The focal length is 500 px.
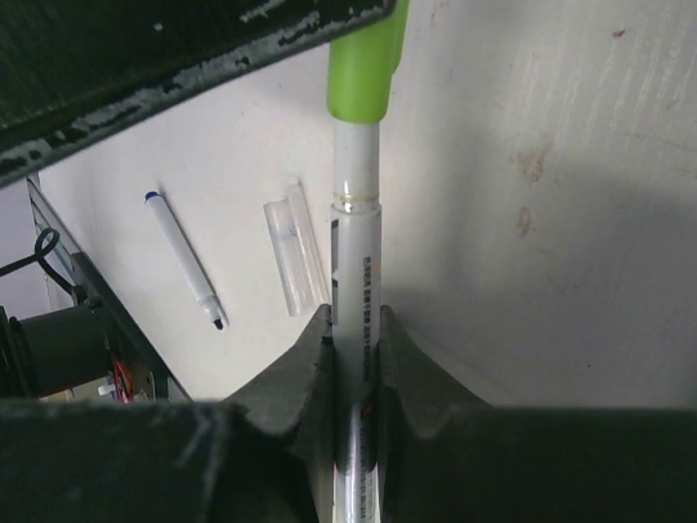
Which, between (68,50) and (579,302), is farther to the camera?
(579,302)

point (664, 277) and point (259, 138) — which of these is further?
point (259, 138)

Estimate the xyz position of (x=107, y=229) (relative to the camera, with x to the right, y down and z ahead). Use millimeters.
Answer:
(-177, -23, 371)

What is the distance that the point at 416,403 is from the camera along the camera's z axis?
0.254 ft

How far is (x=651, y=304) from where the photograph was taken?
9.2cm

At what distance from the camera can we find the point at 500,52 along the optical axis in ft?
0.341

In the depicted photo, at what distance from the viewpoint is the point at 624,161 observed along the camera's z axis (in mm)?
90

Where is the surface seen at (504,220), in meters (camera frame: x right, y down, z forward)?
(0.035, -0.009, 0.112)

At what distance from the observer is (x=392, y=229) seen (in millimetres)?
141

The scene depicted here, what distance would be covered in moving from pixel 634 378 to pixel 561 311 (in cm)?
1.9

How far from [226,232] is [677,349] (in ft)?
0.579

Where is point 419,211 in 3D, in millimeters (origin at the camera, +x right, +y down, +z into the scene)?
(19, -13, 132)

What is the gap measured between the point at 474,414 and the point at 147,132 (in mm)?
270

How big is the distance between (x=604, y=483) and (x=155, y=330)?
0.338m

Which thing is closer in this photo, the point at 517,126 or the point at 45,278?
the point at 517,126

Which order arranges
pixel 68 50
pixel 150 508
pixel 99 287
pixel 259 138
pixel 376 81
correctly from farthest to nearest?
pixel 99 287
pixel 259 138
pixel 376 81
pixel 68 50
pixel 150 508

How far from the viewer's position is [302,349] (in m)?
0.107

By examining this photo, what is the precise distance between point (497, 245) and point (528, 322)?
1.9cm

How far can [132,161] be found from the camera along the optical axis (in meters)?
0.297

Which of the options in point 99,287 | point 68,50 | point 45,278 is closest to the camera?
point 68,50

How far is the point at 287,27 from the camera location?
0.066 meters

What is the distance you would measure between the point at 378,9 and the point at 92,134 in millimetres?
42

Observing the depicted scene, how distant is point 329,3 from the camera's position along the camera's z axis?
2.61 inches
